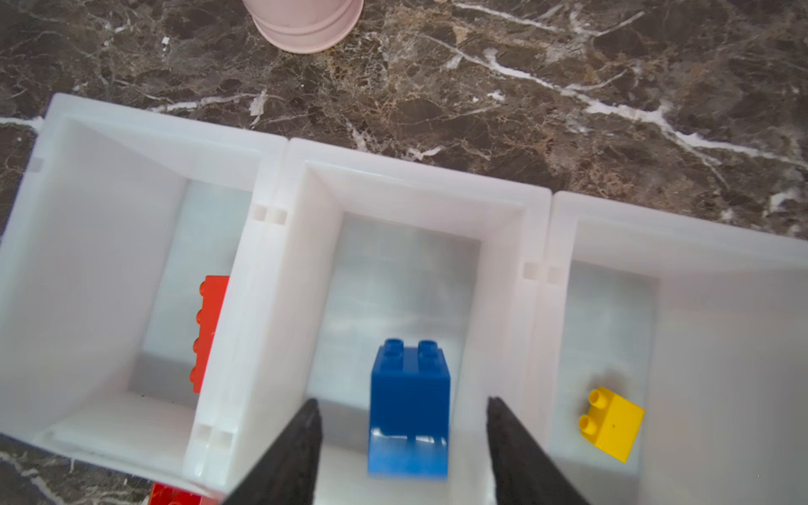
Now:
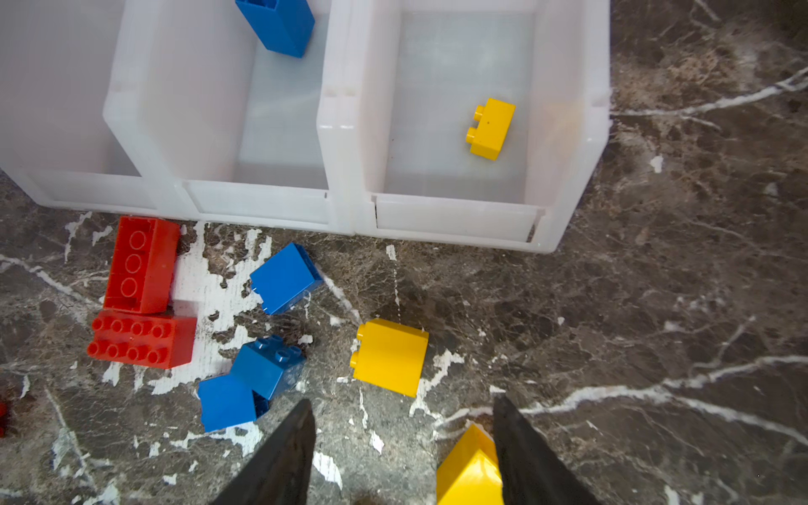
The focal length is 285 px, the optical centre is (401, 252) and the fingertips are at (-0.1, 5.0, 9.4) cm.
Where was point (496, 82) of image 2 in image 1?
[614, 351]
